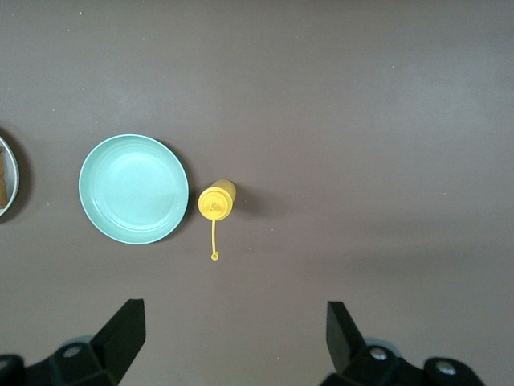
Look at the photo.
range to the yellow squeeze bottle at [217, 199] from gripper tips ... 0.268m
